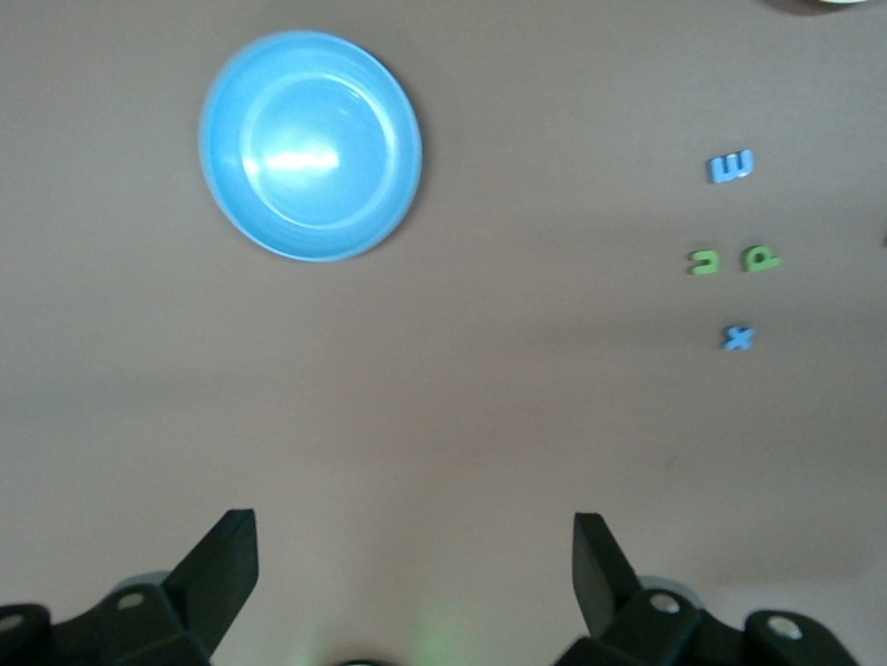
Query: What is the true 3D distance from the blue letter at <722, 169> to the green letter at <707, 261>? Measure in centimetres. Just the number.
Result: 8.9
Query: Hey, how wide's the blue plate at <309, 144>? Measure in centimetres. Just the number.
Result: 20.2
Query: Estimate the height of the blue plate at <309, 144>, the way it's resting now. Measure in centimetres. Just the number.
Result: 2.1
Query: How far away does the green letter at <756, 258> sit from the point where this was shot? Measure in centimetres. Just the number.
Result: 54.3
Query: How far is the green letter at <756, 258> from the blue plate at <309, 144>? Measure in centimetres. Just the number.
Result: 45.7
